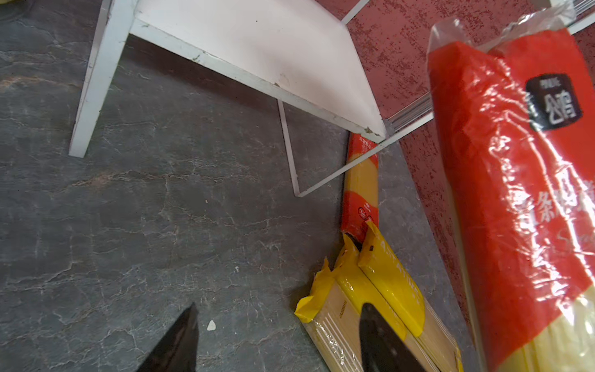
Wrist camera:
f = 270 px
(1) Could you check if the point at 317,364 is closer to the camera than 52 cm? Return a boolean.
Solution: true
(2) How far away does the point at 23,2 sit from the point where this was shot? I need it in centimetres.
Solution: It's roughly 26 cm from the lens.
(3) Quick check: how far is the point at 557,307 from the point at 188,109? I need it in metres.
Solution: I'd say 0.37 m.
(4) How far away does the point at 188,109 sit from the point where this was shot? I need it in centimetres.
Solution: 35 cm or so.
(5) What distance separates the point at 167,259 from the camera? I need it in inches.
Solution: 11 in, roughly.
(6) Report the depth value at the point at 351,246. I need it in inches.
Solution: Maybe 18 in.
